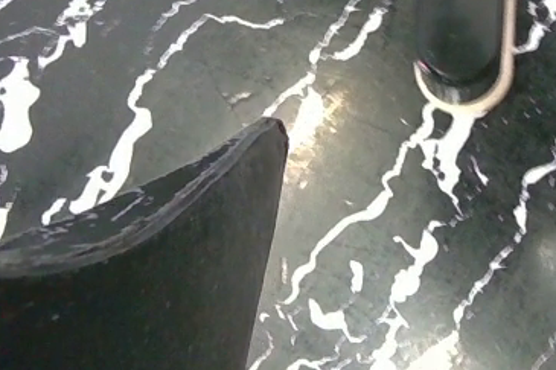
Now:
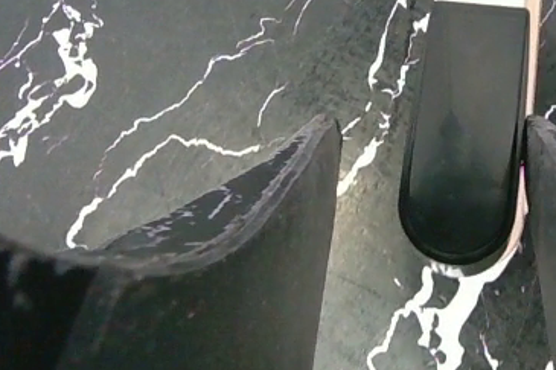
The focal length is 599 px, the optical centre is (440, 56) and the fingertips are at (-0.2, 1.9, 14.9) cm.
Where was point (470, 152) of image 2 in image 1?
[465, 1]
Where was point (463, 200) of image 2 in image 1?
[461, 37]
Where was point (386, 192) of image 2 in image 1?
[391, 52]
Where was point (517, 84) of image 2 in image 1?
out of view
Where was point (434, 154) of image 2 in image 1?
[438, 4]
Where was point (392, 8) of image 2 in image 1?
out of view
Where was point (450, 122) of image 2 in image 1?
out of view
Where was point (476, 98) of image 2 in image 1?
out of view
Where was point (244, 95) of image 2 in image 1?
out of view
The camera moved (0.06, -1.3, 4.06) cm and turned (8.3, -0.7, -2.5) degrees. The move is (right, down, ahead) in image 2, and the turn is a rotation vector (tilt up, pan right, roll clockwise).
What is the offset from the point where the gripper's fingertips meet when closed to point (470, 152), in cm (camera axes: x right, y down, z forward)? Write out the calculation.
In image 1: (465, 1)
Lens distortion: small
Without the rotation = (465, 1) rotated by (-8.3, 0.7, 2.5) degrees = (473, 89)
Shift in y = 89 - 152 = -63 px
Pixels from centre = 89 - 56 = 33 px
Depth = (focal length * move down - pixels from centre * move ahead) / shift = (599 * (-1.3) - 33 * 4.06) / (-63) = (-778.7 - 133.98) / (-63) = -912.68 / (-63) = 14.5 cm
Right of the camera = (x - centre x) * depth / focal length = (470 - 440) * 14.5 / 599 = 0.7 cm
Down from the camera = (y - centre y) * depth / focal length = (152 - 56) * 14.5 / 599 = 2.3 cm
From the fingertips = (right, down, depth) - fingertips = (0.7, 2.3, 14.5) - (-0.2, 1.9, 14.9) = (0.9, 0.4, -0.4) cm
Is that point where the fingertips would close? yes
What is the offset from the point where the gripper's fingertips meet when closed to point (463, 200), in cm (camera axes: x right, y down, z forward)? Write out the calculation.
In image 1: (461, 37)
Lens distortion: small
Without the rotation = (461, 37) rotated by (-8.3, 0.7, 2.5) degrees = (467, 125)
Shift in y = 125 - 200 = -75 px
Pixels from centre = 125 - 56 = 69 px
Depth = (focal length * move down - pixels from centre * move ahead) / shift = (599 * (-1.3) - 69 * 4.06) / (-75) = (-778.7 - 280.14) / (-75) = -1058.84 / (-75) = 14.1 cm
Right of the camera = (x - centre x) * depth / focal length = (463 - 440) * 14.1 / 599 = 0.5 cm
Down from the camera = (y - centre y) * depth / focal length = (200 - 56) * 14.1 / 599 = 3.4 cm
From the fingertips = (right, down, depth) - fingertips = (0.5, 3.4, 14.1) - (-0.2, 1.9, 14.9) = (0.7, 1.5, -0.8) cm
Is that point where the fingertips would close? yes
